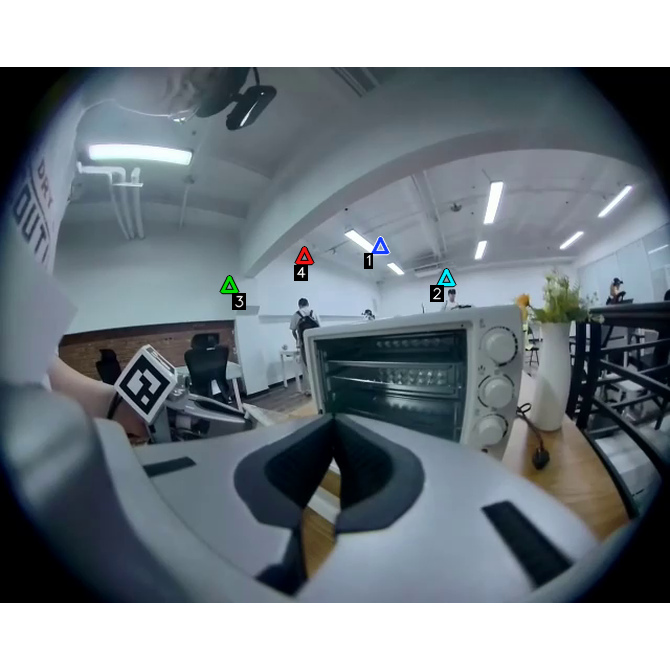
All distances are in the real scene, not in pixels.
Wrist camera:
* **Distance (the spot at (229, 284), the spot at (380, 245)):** 13.6ft
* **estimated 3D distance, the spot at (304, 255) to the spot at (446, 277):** 16.3ft
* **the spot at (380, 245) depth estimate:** 14.0ft
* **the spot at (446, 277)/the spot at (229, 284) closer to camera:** the spot at (229, 284)
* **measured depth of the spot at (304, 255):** 12.0ft
